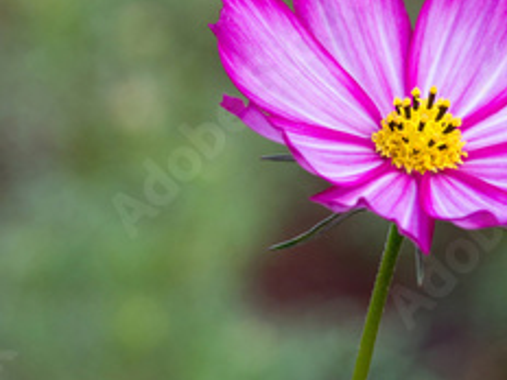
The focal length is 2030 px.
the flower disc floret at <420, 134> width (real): 1.4 centimeters
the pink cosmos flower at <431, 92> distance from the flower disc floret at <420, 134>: 1.1 centimeters
